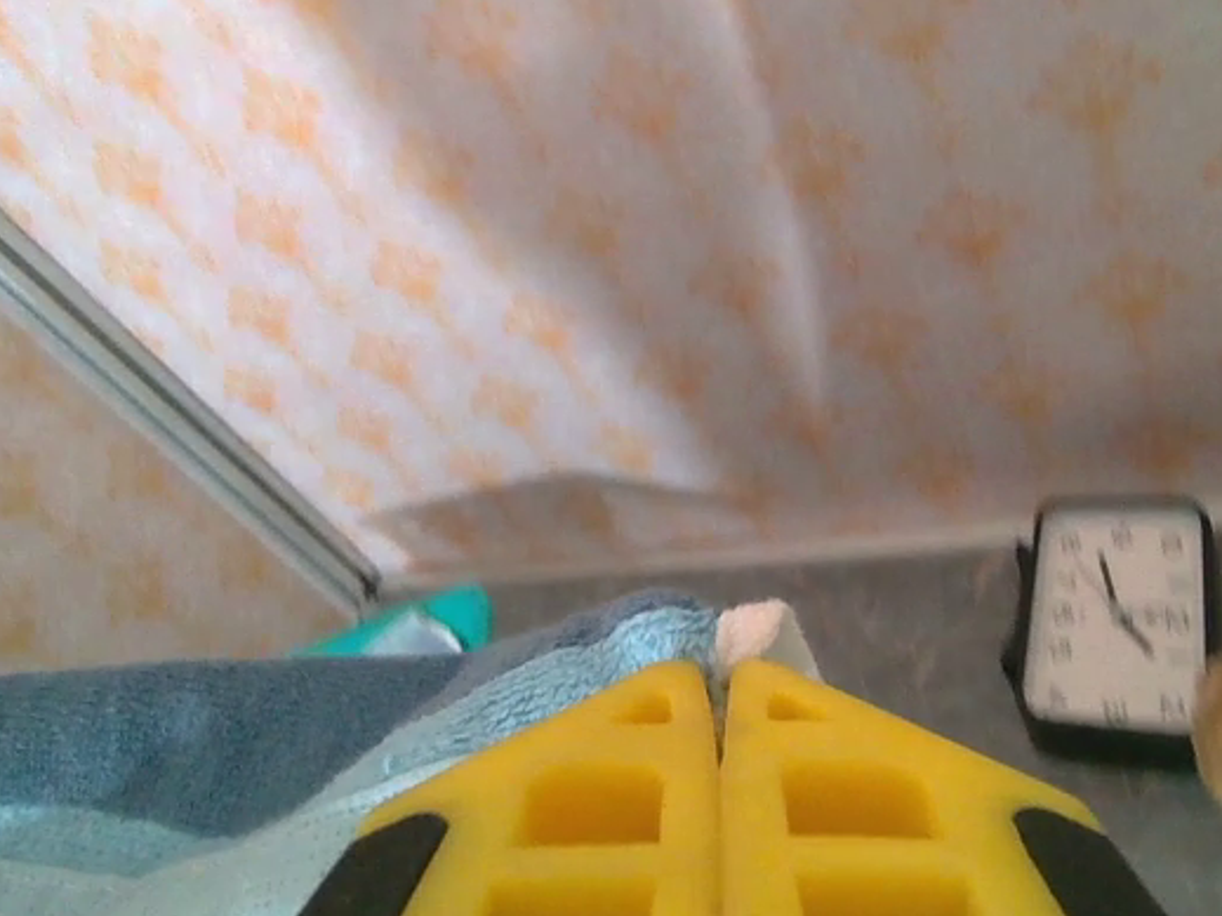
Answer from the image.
Query: between the teal basket and the clock which is further from camera
Result: the teal basket
Query: Could you tell me how long the clock is in the real world?
Result: 6 inches
